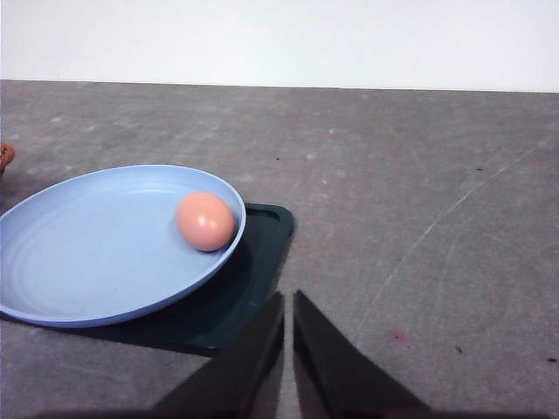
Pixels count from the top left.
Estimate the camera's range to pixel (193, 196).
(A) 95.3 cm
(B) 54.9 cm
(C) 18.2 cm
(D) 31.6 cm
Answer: (D)
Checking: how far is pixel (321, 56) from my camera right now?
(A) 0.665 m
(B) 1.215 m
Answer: (A)
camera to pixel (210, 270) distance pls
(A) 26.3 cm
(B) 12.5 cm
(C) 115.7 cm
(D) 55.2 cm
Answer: (A)
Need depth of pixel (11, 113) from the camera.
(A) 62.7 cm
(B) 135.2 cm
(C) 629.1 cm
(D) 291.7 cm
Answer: (A)
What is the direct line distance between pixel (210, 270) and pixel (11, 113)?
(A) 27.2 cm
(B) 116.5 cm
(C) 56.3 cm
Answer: (C)
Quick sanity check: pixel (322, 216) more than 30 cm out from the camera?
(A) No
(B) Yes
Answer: (B)
